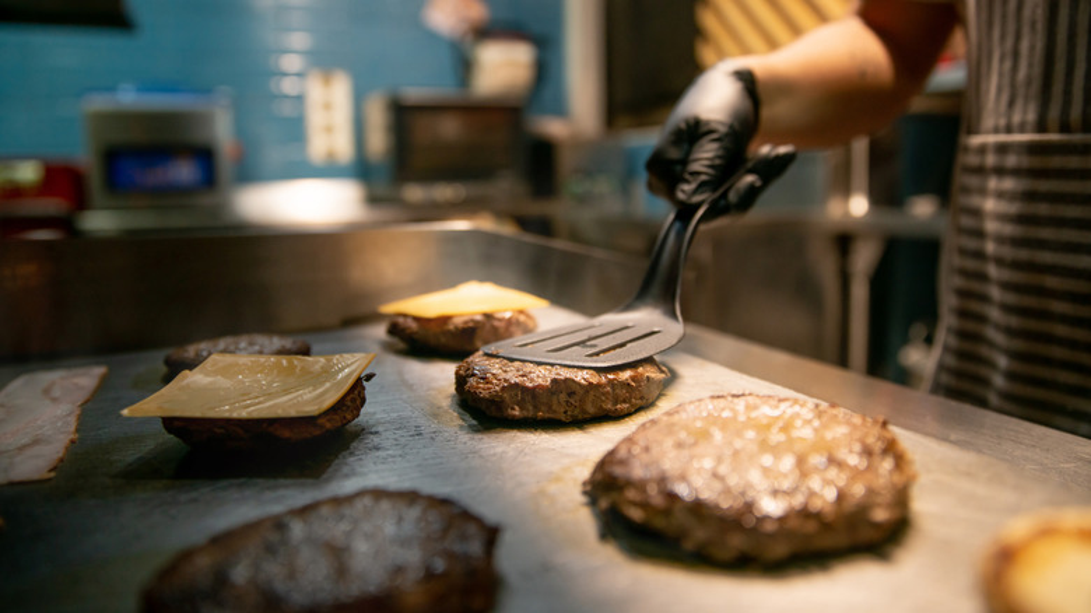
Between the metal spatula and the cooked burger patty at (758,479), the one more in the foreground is the cooked burger patty.
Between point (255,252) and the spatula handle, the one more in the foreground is the spatula handle.
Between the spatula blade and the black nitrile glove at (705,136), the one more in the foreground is the spatula blade.
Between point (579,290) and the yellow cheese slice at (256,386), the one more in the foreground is the yellow cheese slice at (256,386).
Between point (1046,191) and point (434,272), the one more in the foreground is point (1046,191).
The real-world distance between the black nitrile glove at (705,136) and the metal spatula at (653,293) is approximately 10.4 cm.
